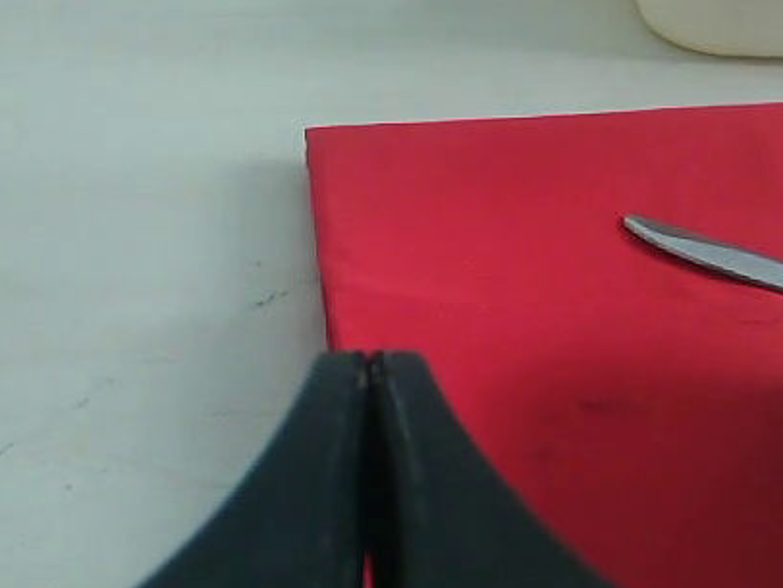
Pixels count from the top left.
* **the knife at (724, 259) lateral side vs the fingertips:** Right.
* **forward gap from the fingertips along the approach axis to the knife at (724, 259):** 229 mm.
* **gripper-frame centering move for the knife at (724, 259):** 136 mm to the right, 89 mm down.
